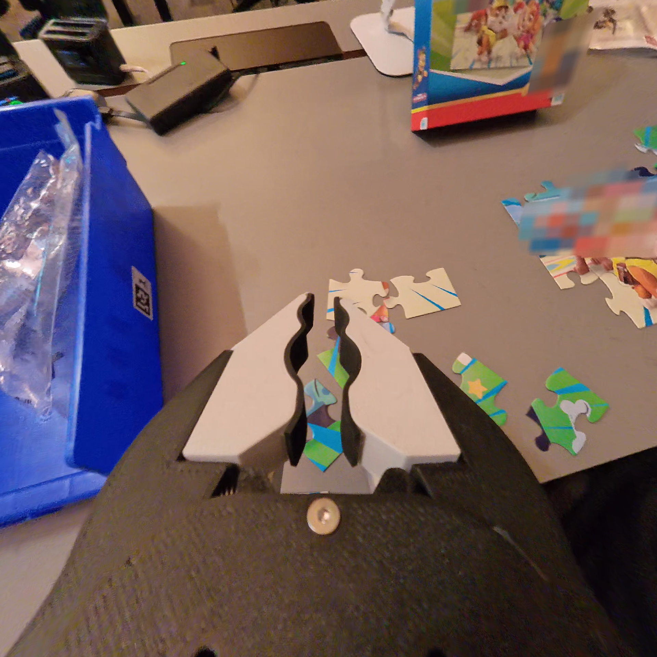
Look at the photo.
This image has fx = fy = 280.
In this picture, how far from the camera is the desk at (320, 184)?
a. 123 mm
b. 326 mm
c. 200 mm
b
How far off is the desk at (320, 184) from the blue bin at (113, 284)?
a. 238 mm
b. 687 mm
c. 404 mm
a
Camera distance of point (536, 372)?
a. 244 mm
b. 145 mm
a
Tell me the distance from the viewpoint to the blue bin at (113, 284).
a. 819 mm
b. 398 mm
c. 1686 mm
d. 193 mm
d
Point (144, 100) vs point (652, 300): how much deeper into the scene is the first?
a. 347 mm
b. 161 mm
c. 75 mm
c
